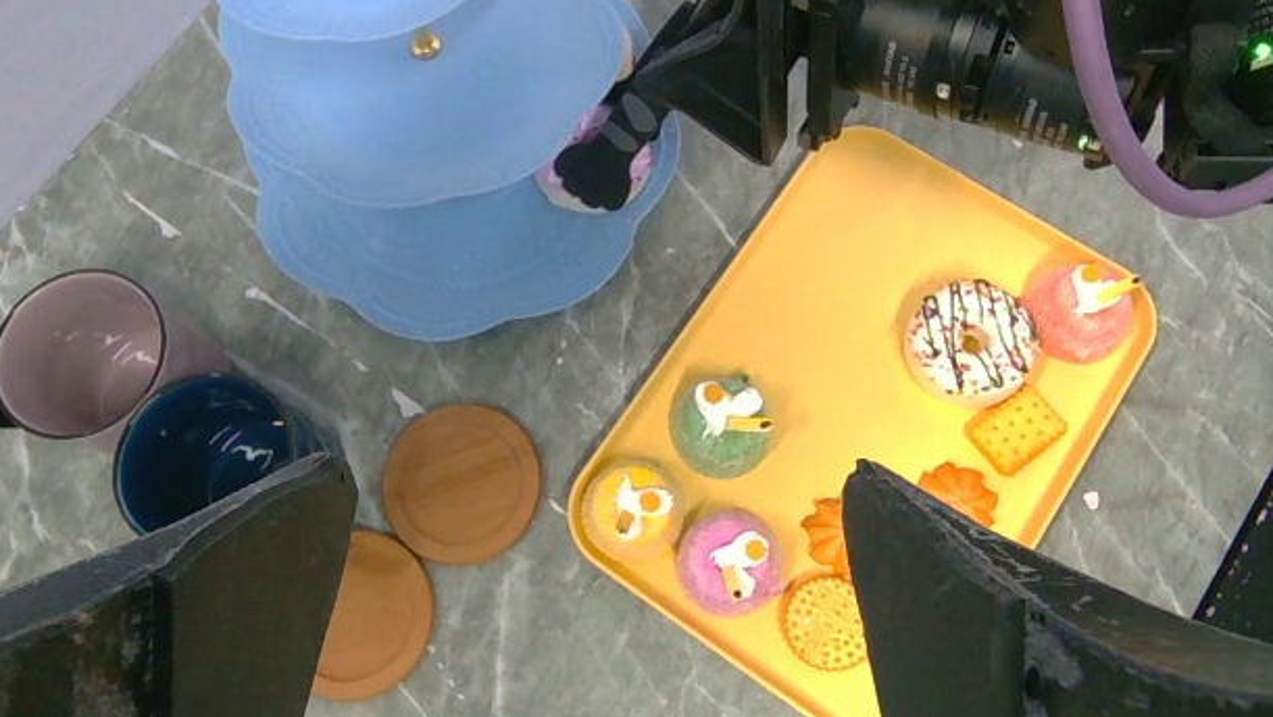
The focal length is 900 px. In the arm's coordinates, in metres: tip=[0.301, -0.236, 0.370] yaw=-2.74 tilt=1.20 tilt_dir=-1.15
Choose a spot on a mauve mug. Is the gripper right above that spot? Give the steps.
Mauve mug: pixel (94, 342)
Going straight down, the gripper lands at: (646, 604)
Offset right in the picture ≈ -0.303 m
Offset up in the picture ≈ 0.132 m
Picture right, in the arm's axes = (cos(yaw), sin(yaw)) = (cos(-2.74), sin(-2.74)) = (-0.920, -0.391)
Picture up, in the arm's axes = (-sin(yaw), cos(yaw)) = (0.391, -0.920)
Move = offset right × picture right + offset up × picture up = -0.303 × (-0.920, -0.391) + 0.132 × (0.391, -0.920) = (0.330, -0.003) m
New position = tip + move = (0.301, -0.236) + (0.330, -0.003) = (0.631, -0.239) m
Length of the move = √(0.330² + (-0.003)²) = 0.330 m
Lined up (within 0.02 m)? 0.330 ≥ 0.02, so no
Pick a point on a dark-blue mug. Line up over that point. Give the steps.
Dark-blue mug: pixel (211, 436)
Going straight down, the gripper lands at: (646, 604)
Offset right in the picture ≈ -0.234 m
Offset up in the picture ≈ 0.082 m
Picture right, in the arm's axes = (cos(yaw), sin(yaw)) = (cos(-2.74), sin(-2.74)) = (-0.920, -0.391)
Picture up, in the arm's axes = (-sin(yaw), cos(yaw)) = (0.391, -0.920)
Move = offset right × picture right + offset up × picture up = -0.234 × (-0.920, -0.391) + 0.082 × (0.391, -0.920) = (0.247, 0.016) m
New position = tip + move = (0.301, -0.236) + (0.247, 0.016) = (0.548, -0.220) m
Length of the move = √(0.247² + 0.016²) = 0.248 m
Already lined up (within 0.02 m)? 0.248 ≥ 0.02, so no
